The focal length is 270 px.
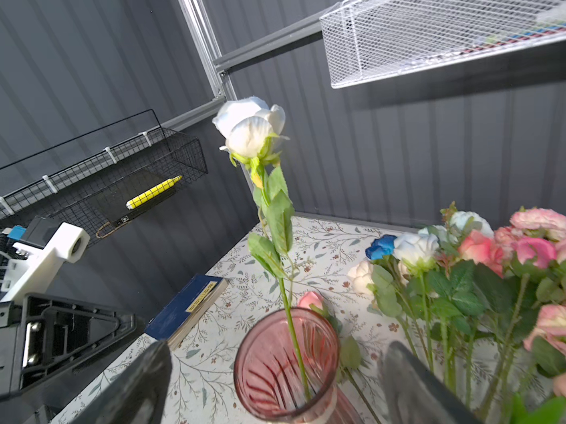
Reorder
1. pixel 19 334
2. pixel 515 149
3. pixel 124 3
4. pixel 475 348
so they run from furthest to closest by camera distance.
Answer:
pixel 124 3 → pixel 515 149 → pixel 475 348 → pixel 19 334

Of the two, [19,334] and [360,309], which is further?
[360,309]

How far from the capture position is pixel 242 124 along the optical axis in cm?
25.9

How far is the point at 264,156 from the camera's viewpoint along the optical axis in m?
0.276

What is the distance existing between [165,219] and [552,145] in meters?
0.815

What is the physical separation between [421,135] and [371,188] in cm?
17.7

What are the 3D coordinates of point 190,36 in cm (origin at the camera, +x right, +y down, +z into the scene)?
(-25.4, -45.2, 71.7)

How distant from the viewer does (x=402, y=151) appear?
0.592 meters

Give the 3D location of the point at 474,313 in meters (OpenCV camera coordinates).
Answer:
(0.267, 0.132, 0.390)

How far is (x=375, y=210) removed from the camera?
0.723m

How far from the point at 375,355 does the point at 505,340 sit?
172 millimetres

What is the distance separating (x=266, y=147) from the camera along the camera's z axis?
0.270 m

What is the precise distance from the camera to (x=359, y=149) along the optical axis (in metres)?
0.654

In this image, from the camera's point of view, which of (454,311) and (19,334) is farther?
(454,311)

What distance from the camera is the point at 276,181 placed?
0.884ft

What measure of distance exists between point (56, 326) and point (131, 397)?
0.702 feet

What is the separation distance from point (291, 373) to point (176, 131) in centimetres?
61.2

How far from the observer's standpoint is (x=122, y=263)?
66.3 cm

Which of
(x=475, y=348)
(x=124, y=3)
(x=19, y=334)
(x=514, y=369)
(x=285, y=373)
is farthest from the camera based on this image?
(x=124, y=3)

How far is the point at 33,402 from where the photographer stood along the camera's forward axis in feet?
1.852

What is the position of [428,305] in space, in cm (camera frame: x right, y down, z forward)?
(22.6, 13.5, 43.1)

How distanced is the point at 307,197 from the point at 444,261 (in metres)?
0.472
